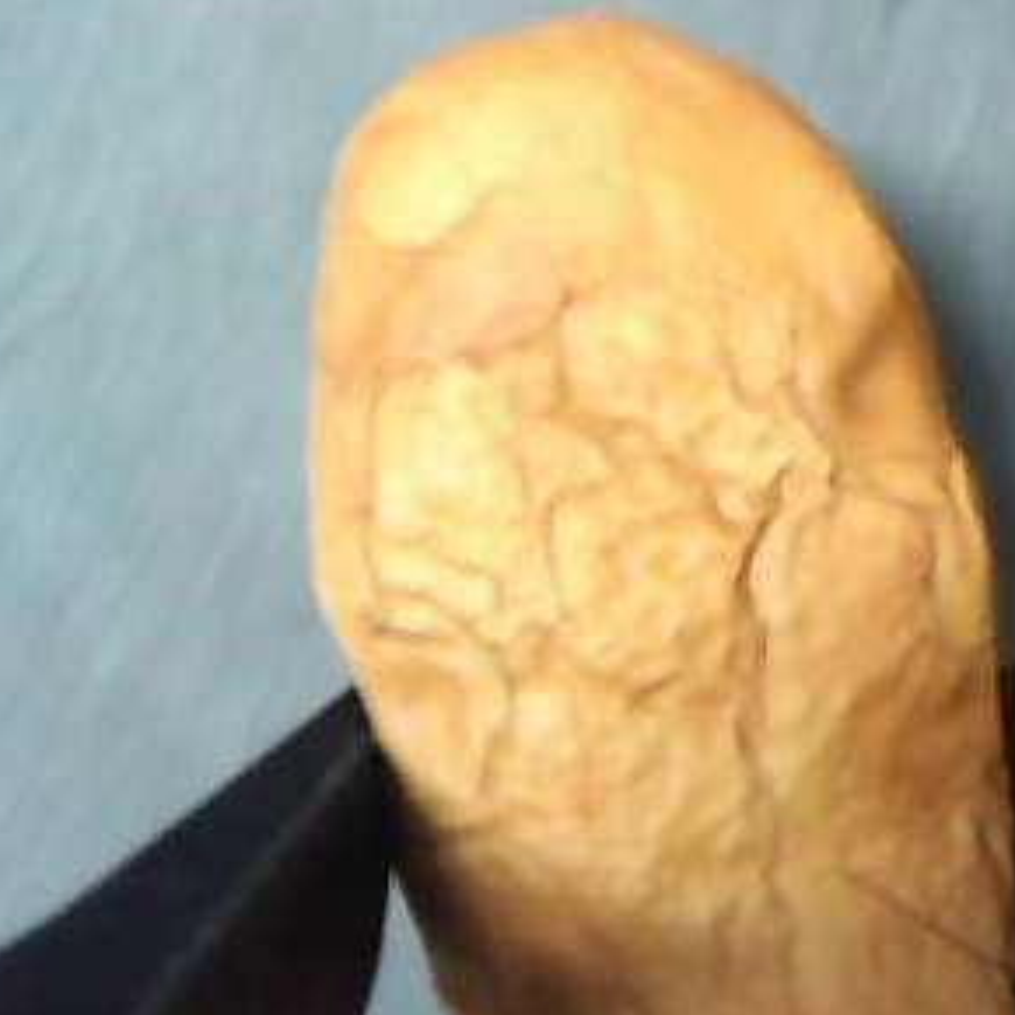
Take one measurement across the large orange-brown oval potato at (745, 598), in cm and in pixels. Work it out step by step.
Actual span ≈ 4.3 cm
Endpoints: (369, 709), (984, 529)
Apparent span = √((984 - 369)² + (709 - 529)²) = 641 px
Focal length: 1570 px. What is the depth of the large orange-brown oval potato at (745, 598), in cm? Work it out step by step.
Depth = focal length · actual span / apparent span = 1570 · 4.3 / 641 = 10.5 cm
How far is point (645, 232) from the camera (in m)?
0.102
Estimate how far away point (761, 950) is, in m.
0.099
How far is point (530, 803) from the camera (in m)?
0.099
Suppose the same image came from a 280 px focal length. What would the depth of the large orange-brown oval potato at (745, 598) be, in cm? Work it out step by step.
Depth = focal length · actual span / apparent span = 280 · 4.3 / 641 = 1.9 cm
